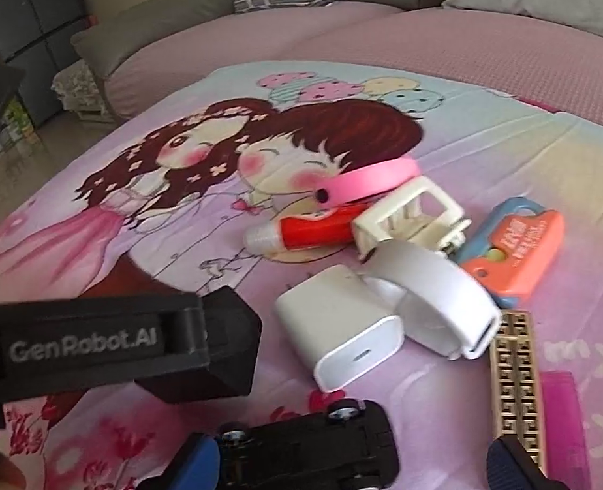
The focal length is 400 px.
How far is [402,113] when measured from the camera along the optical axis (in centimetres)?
32.2

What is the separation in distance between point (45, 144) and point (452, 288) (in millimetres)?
3563

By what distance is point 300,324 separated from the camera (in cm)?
16.3

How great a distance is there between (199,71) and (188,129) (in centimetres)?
49.0

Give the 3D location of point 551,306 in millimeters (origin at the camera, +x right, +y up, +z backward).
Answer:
(120, -25, -166)

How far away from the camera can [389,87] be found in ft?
1.229

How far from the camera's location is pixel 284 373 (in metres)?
0.173

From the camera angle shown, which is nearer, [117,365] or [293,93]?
[117,365]

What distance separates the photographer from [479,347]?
0.147 m

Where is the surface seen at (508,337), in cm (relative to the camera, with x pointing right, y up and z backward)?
(8.6, -3.6, -14.8)

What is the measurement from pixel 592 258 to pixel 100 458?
10.92 inches

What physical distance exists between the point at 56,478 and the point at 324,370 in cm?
15.2

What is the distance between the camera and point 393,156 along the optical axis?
276mm

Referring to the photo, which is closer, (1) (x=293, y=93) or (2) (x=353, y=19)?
(1) (x=293, y=93)

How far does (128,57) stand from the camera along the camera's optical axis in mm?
1141

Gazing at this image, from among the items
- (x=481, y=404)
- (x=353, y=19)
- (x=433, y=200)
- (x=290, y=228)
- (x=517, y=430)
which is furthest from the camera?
(x=353, y=19)

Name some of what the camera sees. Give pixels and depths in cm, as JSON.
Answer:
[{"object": "black toy car", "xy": [306, 464], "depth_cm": 12.0}]

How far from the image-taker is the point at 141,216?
0.985ft
